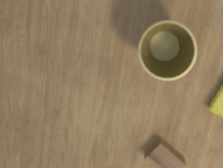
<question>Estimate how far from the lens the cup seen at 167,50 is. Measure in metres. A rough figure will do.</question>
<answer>Around 0.45 metres.</answer>
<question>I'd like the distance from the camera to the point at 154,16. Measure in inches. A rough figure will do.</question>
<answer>Maybe 17 inches.</answer>
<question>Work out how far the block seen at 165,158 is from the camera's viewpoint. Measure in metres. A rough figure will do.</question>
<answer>0.46 metres.</answer>
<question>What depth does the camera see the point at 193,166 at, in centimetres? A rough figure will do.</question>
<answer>Roughly 48 centimetres.</answer>
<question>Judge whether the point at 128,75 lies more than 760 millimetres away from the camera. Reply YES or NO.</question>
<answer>NO</answer>
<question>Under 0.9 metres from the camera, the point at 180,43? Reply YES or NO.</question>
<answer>YES</answer>
